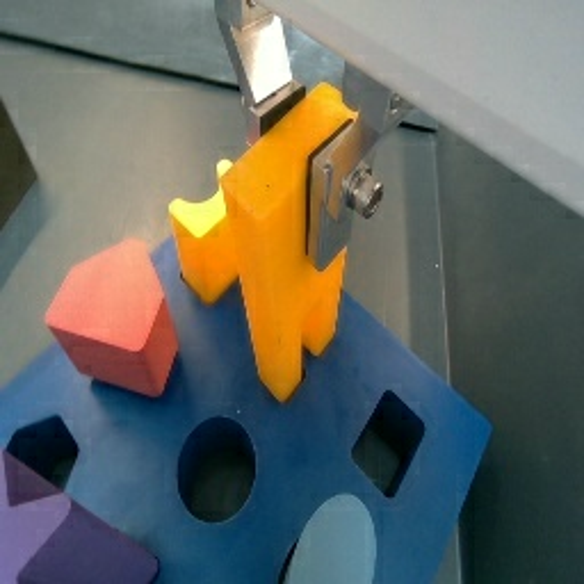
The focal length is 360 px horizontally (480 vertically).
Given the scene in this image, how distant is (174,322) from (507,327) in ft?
0.759

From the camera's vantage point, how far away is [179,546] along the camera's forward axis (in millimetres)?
179

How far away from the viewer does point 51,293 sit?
30.0 cm

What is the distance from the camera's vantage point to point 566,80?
0.184 ft

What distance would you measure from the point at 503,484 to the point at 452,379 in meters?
0.078

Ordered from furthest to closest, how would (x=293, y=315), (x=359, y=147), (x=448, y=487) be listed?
(x=448, y=487) → (x=293, y=315) → (x=359, y=147)

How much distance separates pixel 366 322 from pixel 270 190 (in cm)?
14.5

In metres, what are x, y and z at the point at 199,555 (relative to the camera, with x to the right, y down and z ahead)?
(-0.043, 0.100, 0.178)

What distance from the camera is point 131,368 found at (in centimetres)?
18.5

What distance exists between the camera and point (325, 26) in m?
0.079

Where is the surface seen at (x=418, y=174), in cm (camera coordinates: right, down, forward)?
(14.9, -9.9, 39.8)

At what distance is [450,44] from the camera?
0.065 metres

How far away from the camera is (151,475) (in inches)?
7.61

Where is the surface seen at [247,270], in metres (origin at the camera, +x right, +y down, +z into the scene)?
(-0.016, -0.007, 0.147)

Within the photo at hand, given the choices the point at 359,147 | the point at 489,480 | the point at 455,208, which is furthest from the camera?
the point at 455,208

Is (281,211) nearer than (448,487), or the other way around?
(281,211)

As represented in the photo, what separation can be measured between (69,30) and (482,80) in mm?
548

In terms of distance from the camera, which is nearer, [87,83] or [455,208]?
[455,208]

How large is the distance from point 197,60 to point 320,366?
35.4 centimetres

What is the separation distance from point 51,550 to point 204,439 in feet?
0.431

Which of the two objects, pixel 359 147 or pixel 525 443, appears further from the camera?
pixel 525 443

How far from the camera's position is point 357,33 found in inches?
2.96

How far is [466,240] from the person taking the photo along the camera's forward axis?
1.054 ft
